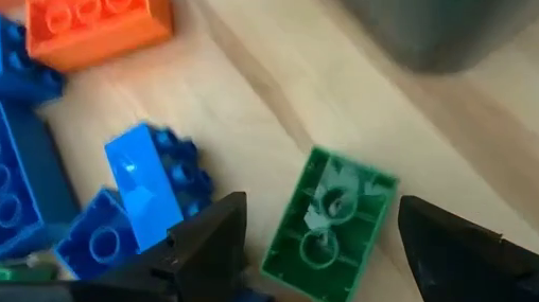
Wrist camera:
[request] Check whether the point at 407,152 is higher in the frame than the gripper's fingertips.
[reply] Yes
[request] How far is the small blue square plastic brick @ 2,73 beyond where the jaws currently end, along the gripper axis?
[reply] 5.8 cm
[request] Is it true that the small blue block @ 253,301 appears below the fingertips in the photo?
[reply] Yes
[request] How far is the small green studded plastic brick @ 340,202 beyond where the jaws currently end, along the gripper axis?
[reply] 1.4 cm
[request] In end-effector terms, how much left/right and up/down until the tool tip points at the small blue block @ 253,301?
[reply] Left 2.6 cm and down 4.1 cm
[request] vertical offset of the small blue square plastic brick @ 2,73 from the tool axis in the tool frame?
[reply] Up 3.6 cm
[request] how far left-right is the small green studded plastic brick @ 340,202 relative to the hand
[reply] Right 0.5 cm
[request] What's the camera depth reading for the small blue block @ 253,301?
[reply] 12.8 cm
